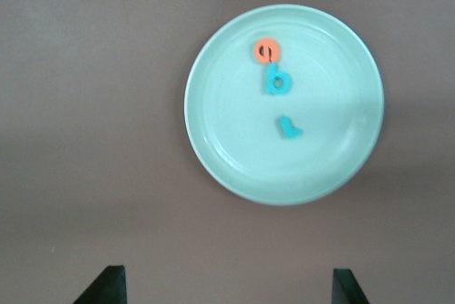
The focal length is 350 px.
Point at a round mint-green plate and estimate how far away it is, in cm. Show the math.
Pixel: (333, 100)
Edges: (212, 176), (354, 34)
Apparent size = sqrt((354 - 212)^2 + (176 - 34)^2) = 201 px
Actual size ≈ 19.9 cm
Depth = focal length * actual size / apparent size = 350 * 19.9 / 201 = 34.7 cm
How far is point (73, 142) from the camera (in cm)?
37.6
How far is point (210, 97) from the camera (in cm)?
35.9
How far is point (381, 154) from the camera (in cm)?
39.2
